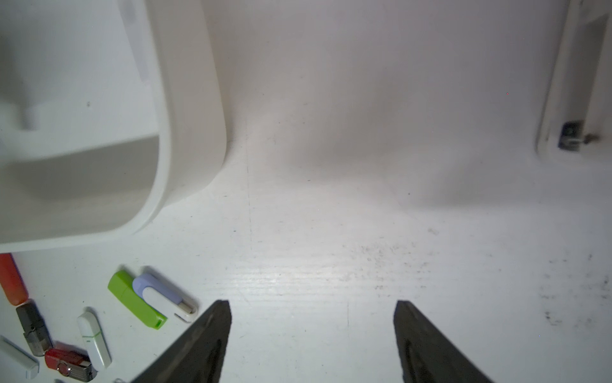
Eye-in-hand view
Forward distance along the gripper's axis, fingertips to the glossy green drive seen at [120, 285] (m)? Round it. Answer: For the fingertips to be even with the glossy green drive seen at [120, 285], the arm must advance 0.07 metres.
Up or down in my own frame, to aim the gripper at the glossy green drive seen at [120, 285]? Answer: For pointing at the glossy green drive seen at [120, 285], the required vertical shift in the end effector's frame is down.
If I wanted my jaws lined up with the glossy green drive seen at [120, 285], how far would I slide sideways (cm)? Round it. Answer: Seen from the wrist camera, the glossy green drive seen at [120, 285] is offset from the fingertips by 16 centimetres to the left.
